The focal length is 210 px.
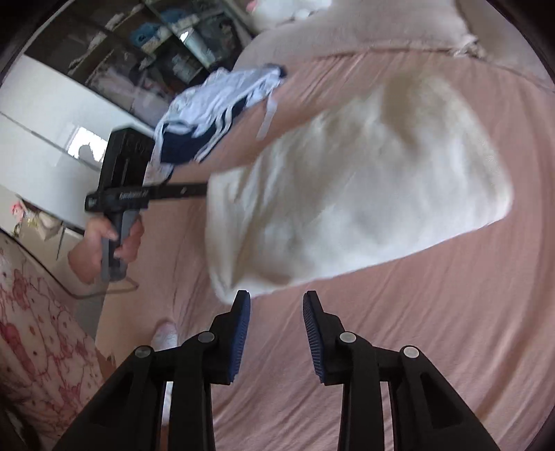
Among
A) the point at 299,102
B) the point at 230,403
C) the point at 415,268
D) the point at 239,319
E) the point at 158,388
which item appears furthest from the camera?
the point at 299,102

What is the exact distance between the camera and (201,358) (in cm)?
6.3

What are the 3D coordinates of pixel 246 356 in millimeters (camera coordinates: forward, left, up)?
(185, 30, -112)

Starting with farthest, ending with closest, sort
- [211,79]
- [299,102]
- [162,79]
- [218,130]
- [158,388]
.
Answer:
[162,79] > [211,79] > [218,130] > [299,102] > [158,388]

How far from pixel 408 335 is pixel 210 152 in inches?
16.99

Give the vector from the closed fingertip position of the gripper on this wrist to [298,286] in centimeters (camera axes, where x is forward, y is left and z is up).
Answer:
(5.2, -1.7, -0.2)

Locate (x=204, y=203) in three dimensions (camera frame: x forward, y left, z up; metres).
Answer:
(0.326, 0.117, 0.060)

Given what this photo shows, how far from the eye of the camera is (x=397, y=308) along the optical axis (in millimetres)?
127

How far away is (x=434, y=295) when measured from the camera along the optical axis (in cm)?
11.3

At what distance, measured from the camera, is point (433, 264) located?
12.1 centimetres

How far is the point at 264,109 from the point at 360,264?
32.5 centimetres

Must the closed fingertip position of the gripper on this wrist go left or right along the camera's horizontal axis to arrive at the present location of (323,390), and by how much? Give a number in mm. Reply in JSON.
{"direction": "right", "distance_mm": 34}

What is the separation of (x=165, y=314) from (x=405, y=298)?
0.32m

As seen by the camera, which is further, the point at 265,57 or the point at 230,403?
the point at 265,57

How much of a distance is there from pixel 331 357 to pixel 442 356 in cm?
9.8

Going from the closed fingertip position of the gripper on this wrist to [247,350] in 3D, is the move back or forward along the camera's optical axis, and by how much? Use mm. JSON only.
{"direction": "forward", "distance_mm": 58}

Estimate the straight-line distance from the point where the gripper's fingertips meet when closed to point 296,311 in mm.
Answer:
52

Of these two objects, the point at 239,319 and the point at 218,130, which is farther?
the point at 218,130

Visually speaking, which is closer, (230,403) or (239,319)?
(239,319)

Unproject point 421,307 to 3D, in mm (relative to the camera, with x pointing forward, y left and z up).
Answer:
(116, -98, -45)

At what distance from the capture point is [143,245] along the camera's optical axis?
1.455 ft

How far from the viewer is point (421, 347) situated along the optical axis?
0.11 m

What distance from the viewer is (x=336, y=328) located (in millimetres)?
83

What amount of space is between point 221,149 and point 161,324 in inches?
12.81

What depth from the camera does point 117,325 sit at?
0.43m

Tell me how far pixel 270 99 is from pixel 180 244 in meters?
0.30

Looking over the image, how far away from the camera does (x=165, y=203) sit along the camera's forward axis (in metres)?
0.44
